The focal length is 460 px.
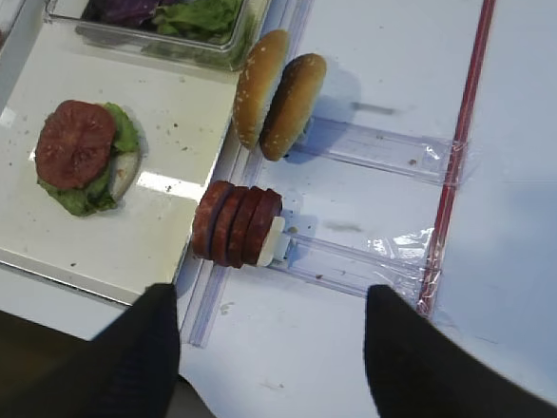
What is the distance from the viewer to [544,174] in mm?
376

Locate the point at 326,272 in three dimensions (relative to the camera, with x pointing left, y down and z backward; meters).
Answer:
(-0.039, 0.052, -0.382)

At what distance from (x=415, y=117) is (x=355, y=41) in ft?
0.307

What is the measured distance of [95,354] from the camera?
85mm

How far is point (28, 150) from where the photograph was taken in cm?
45.0

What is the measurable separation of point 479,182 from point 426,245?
0.068 metres

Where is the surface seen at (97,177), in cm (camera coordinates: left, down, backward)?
(15.9, -2.8, -40.6)

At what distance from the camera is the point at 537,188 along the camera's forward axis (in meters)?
0.374

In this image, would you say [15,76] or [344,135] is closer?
[344,135]

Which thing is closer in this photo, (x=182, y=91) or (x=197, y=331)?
(x=197, y=331)

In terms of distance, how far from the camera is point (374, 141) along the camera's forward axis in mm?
403

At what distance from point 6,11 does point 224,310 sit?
0.399m

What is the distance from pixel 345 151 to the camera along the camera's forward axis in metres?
0.405

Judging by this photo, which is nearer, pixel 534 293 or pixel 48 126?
pixel 534 293

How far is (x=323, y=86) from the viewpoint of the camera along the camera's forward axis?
42.2 centimetres

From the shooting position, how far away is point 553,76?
1.292 feet

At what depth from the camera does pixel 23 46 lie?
474mm

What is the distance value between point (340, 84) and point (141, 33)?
0.184 m

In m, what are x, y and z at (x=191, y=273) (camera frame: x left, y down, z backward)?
(0.075, 0.055, -0.399)

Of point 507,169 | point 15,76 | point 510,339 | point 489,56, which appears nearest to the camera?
point 510,339

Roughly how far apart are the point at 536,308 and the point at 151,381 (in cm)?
33.7

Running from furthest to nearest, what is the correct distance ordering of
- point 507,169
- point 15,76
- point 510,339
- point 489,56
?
point 15,76 > point 489,56 > point 507,169 > point 510,339

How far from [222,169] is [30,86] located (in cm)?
22.7
